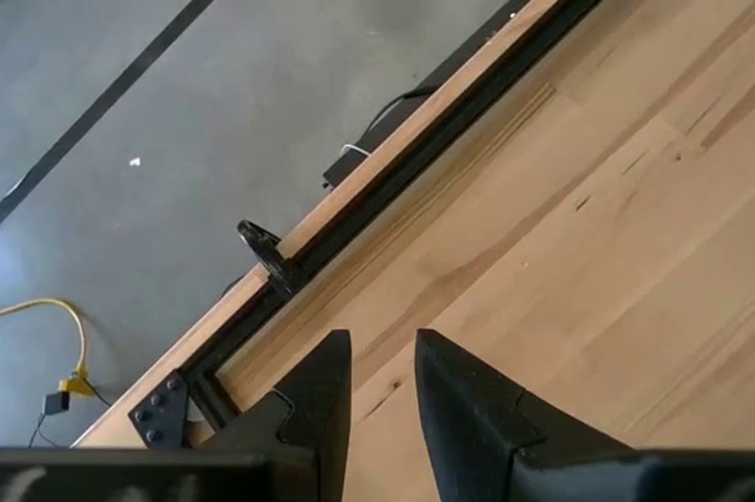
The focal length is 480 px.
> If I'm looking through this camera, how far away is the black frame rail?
0.405m
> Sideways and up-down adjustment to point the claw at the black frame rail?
0.169m left, 0.198m down
